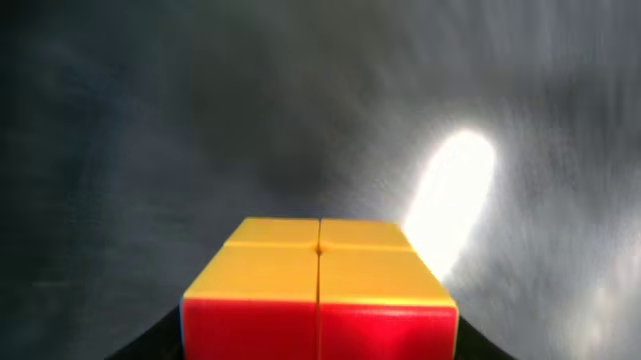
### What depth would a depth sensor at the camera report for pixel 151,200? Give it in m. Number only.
0.216

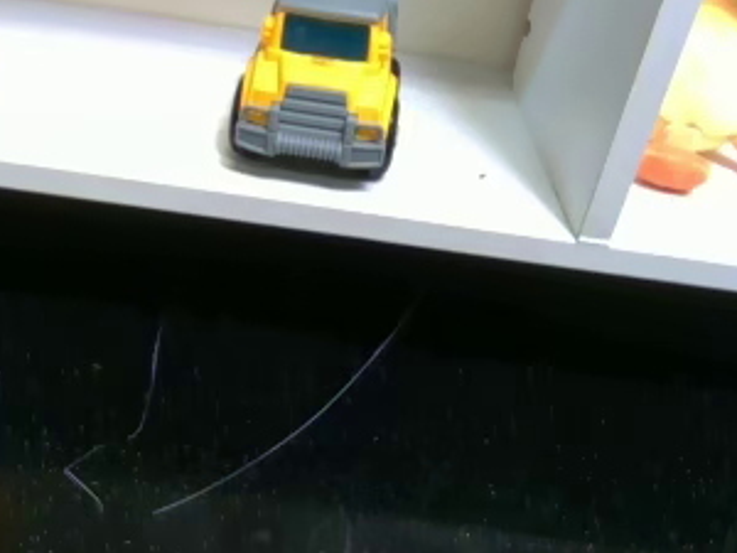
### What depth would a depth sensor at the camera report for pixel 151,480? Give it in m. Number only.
0.292

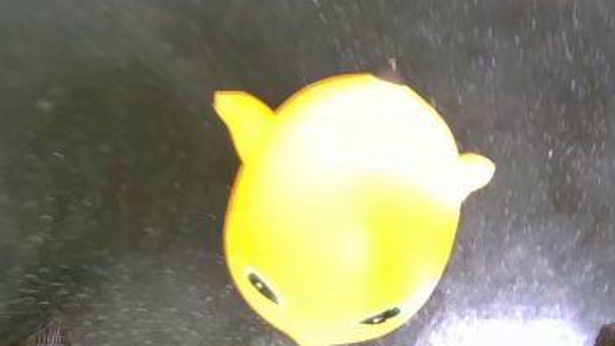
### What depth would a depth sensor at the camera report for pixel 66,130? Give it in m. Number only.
0.256

